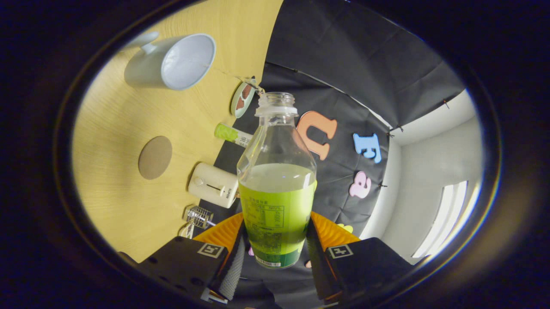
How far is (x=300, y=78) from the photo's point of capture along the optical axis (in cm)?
84.7

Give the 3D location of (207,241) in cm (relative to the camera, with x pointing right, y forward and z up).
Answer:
(-5.6, 7.8, -7.6)

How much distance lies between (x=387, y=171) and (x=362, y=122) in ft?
2.168

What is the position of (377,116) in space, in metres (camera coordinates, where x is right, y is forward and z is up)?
(0.963, 1.044, 0.465)

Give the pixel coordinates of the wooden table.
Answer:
[116,128]

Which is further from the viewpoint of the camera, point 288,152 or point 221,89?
point 221,89

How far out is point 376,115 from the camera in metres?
1.041

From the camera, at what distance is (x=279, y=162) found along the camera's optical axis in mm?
95

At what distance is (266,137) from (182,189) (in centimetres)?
53.3

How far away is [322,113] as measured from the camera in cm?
90.0

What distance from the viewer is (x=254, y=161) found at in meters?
0.098

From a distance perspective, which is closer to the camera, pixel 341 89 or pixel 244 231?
pixel 244 231

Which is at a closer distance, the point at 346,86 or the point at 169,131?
the point at 169,131

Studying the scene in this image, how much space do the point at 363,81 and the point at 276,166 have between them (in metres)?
1.113

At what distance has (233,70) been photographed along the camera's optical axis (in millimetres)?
425

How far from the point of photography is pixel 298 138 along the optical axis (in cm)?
10.7

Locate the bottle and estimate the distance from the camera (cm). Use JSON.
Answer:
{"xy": [277, 184], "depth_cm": 9.1}

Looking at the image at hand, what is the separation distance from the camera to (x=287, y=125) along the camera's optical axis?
4.15 inches

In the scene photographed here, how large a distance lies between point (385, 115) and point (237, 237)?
1477 mm
